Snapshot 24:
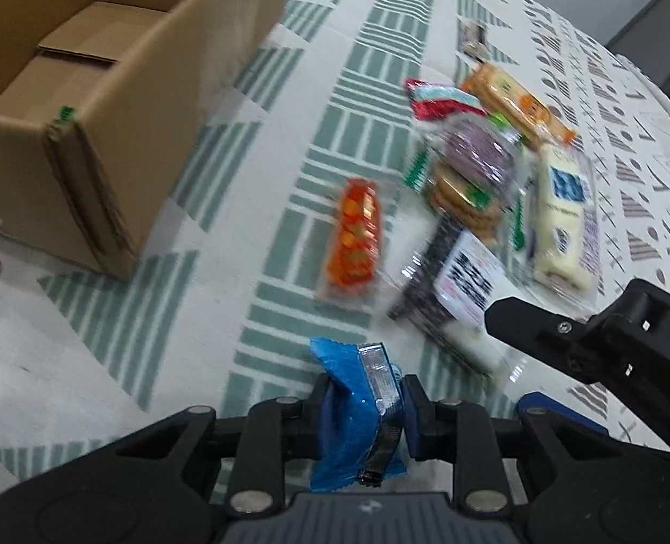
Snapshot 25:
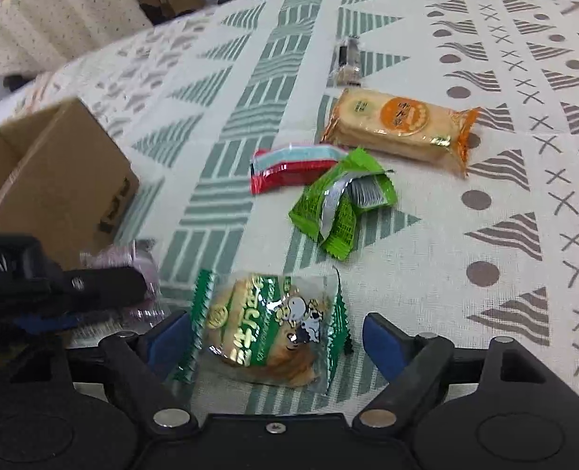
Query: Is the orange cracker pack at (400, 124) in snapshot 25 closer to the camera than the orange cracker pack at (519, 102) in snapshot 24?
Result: yes
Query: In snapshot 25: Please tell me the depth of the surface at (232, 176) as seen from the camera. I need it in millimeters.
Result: 238
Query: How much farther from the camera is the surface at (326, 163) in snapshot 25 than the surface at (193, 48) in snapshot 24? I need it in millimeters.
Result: 87
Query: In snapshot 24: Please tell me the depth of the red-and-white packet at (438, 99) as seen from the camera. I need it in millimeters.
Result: 244
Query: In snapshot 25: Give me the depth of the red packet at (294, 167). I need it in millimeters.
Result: 206
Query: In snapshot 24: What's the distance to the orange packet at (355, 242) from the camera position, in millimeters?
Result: 171
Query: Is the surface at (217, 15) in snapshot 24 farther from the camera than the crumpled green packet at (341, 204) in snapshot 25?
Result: no
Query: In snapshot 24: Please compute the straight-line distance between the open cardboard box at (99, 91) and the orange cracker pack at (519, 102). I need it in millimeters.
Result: 285
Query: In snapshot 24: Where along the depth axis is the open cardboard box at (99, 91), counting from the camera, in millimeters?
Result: 75
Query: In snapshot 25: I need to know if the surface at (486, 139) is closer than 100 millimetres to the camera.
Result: no
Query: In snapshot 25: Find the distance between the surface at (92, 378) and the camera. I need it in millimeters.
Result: 74
